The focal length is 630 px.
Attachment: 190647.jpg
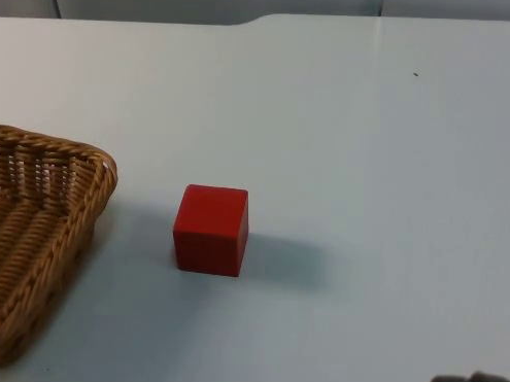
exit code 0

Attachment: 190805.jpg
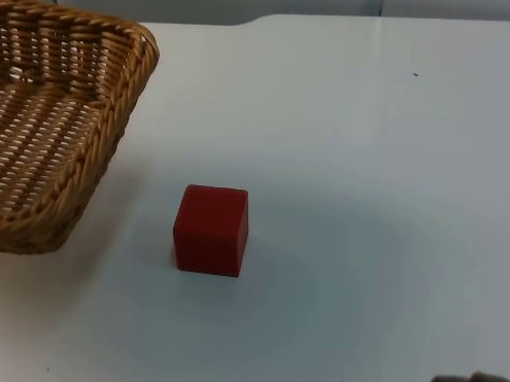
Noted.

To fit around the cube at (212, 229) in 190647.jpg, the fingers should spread 5.9 cm.
